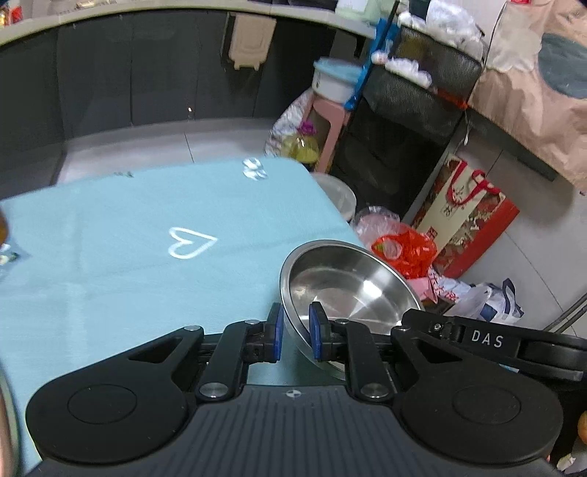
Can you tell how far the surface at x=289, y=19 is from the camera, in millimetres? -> 1040 mm
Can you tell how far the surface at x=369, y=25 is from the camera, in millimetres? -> 732 mm
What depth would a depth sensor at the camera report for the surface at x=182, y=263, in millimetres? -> 245 mm
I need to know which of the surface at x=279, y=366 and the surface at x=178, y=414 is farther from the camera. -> the surface at x=279, y=366
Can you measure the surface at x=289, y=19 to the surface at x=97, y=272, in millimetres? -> 1438 mm
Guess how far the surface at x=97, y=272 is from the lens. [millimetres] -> 210 mm
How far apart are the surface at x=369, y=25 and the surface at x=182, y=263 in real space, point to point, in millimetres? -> 1024 mm
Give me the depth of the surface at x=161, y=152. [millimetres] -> 1203 mm
